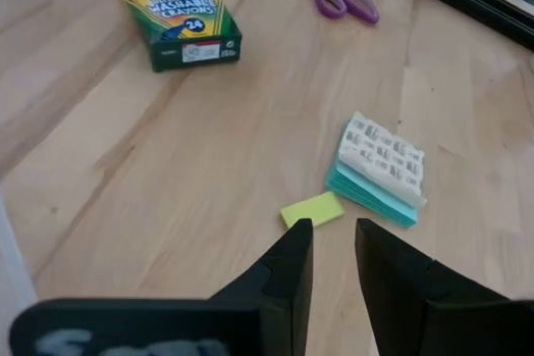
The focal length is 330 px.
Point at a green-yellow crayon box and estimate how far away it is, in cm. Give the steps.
Pixel: (192, 36)
Opposite edges: (139, 30), (231, 17)
Size in pixels = √((231 - 139)² + (30 - 17)²) = 93 px
Real size ≈ 7.1 cm
Depth = focal length · real size / size in pixels = 330 · 7.1 / 93 = 25.2 cm
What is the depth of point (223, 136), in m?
0.244
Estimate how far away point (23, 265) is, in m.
0.164
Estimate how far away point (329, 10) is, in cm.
36.7
